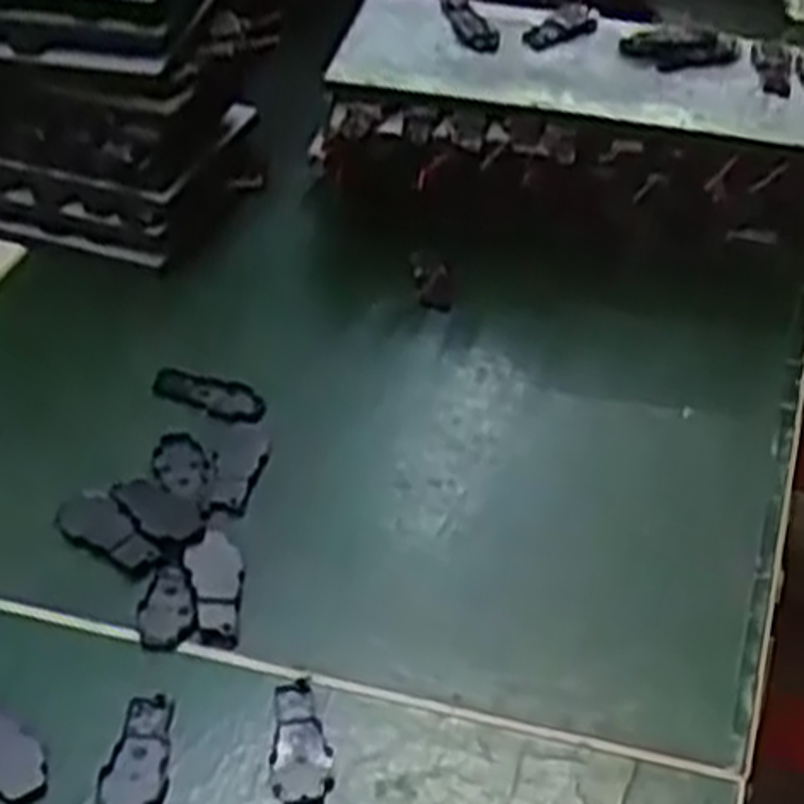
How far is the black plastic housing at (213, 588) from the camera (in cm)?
37.4
